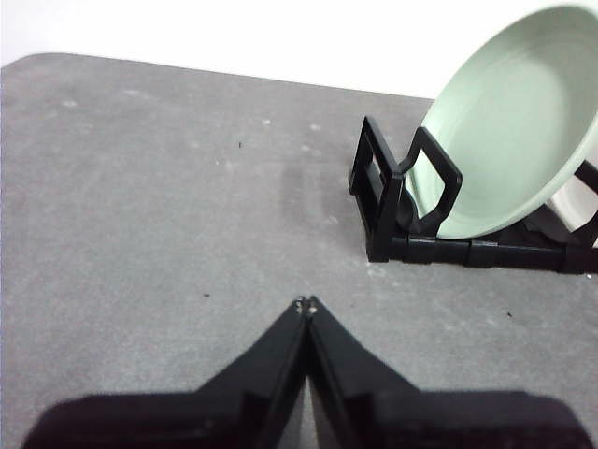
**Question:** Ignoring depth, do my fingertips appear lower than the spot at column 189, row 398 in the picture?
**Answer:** No.

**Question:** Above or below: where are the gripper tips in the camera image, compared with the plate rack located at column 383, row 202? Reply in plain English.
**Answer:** In the camera image, the gripper tips are below the plate rack located at column 383, row 202.

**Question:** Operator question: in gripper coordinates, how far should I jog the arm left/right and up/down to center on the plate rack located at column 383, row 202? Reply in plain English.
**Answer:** The sideways and vertical offset from the gripper's axis to the plate rack located at column 383, row 202 is 5.7 cm to the right and 2.3 cm down.

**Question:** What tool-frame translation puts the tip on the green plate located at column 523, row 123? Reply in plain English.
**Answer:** 17.2 cm to the right, 2.9 cm up and 22.9 cm forward, relative to the hand.

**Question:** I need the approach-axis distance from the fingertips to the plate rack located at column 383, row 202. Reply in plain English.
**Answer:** Something like 18.5 cm.

